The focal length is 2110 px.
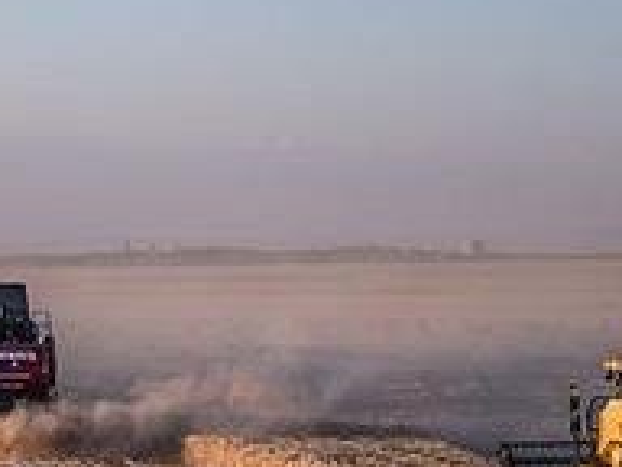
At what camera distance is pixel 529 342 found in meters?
71.3

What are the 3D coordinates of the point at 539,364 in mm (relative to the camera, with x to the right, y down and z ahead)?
(6227, 3631, 59354)

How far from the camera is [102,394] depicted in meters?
50.5

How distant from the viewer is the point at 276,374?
55.2m

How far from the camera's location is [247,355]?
219ft

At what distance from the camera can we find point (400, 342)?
243 feet

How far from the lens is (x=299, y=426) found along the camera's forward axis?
37.7m

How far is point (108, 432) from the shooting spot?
1375 inches

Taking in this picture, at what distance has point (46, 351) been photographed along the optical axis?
34.2 meters

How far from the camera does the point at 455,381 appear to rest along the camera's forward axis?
5359cm
